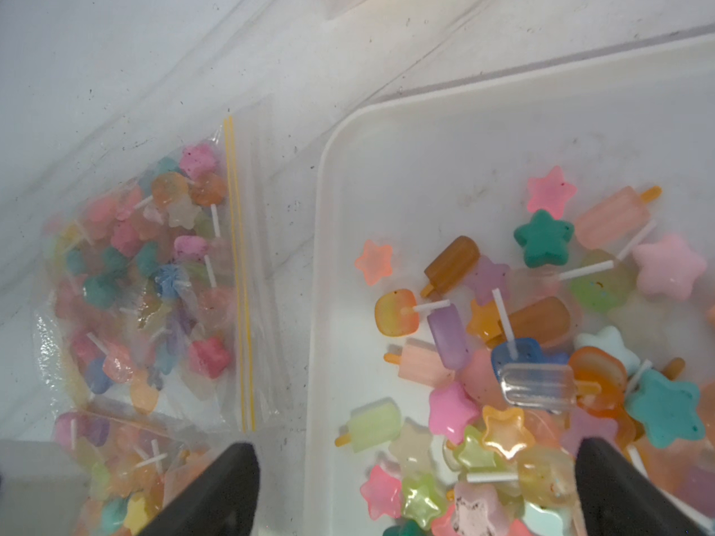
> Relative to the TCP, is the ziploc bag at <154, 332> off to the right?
no
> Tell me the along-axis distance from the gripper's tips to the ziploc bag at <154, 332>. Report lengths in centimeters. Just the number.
13.0
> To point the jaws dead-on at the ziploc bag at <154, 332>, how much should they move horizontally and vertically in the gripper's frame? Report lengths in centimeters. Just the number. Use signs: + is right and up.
(-16.7, -6.7)
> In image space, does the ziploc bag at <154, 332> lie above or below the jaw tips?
above
